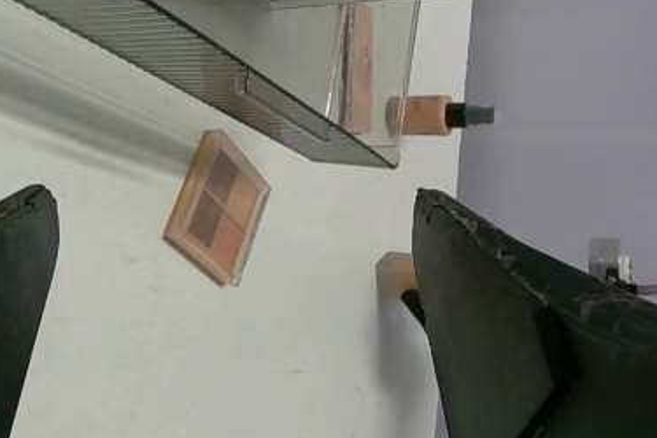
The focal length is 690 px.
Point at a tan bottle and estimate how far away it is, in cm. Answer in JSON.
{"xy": [431, 113], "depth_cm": 59.8}
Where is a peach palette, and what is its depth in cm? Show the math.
Position in the image: (218, 212)
Opposite edges: (198, 263), (242, 154)
Apparent span = √((242 − 198)² + (263 − 154)²) = 118 px
Real span ≈ 7.0 cm
Distance = focal length × real span / apparent span = 690 × 7.0 / 118 = 40.9 cm
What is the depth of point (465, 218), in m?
0.12
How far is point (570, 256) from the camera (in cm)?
78.2
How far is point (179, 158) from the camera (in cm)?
37.0
